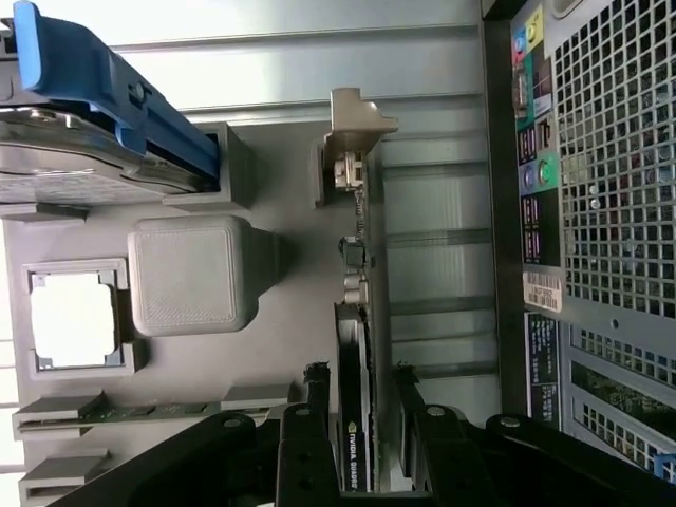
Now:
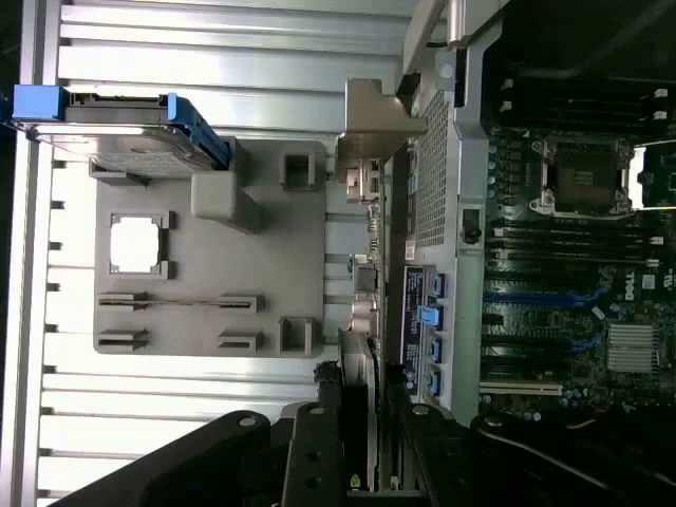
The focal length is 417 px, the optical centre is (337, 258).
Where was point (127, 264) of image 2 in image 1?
[64, 358]
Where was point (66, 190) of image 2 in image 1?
out of view
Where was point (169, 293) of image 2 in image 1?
[142, 390]
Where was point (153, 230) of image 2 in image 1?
[103, 295]
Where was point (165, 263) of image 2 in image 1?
[128, 347]
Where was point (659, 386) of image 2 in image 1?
out of view
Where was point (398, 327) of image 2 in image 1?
[522, 413]
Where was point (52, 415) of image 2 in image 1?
out of view
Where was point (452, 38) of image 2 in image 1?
out of view
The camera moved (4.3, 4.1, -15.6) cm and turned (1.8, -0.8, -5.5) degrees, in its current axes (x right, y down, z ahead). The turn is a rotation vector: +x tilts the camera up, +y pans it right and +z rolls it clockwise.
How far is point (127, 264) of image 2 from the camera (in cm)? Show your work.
Same point in image 1: (64, 358)
Lens distortion: small
With the camera's turn undone = (64, 358) rotated by (-1.8, 0.8, 5.5) degrees = (61, 345)
Shift in y = 345 - 264 = 81 px
Pixels from centre = 345 - 258 = 87 px
Depth = (focal length * move down - pixels from centre * move ahead) / shift = (417 * 4.1 - 87 * (-15.6)) / 81 = (1709.7 - (-1357.2)) / 81 = 3066.9 / 81 = 37.9 cm
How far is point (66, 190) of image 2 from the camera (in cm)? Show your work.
Same point in image 1: out of view, so can't triangulate
Depth by eye ~ 40.0 cm
